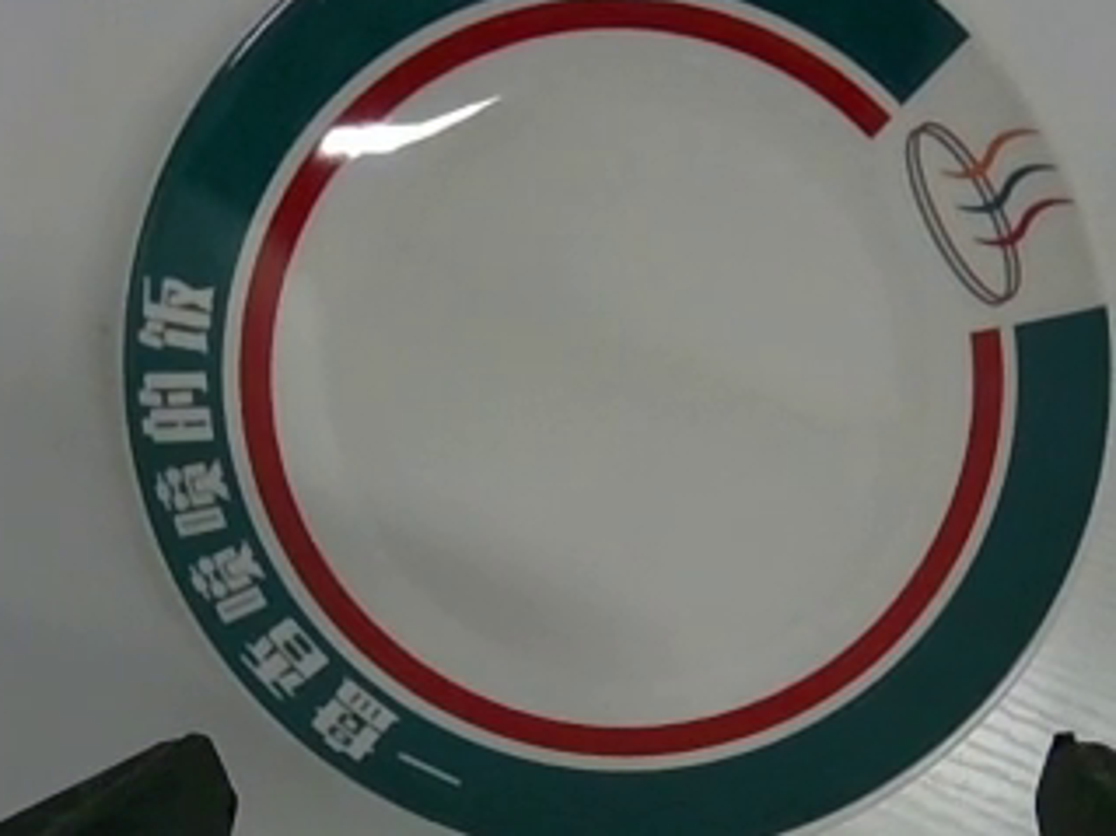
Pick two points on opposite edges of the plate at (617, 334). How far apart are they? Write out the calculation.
Actual size ≈ 19.9 cm
Opposite edges: (127, 369), (1107, 369)
Size in pixels = 1107 - 127 = 980 px
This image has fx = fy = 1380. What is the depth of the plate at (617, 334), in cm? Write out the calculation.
Distance = focal length · actual size / size in pixels = 1380 · 19.9 / 980 = 28.0 cm
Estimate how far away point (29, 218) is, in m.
0.28
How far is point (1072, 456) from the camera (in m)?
0.29
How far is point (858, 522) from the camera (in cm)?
29.5
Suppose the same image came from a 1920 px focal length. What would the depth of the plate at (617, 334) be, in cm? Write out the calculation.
Distance = focal length · actual size / size in pixels = 1920 · 19.9 / 980 = 39.0 cm
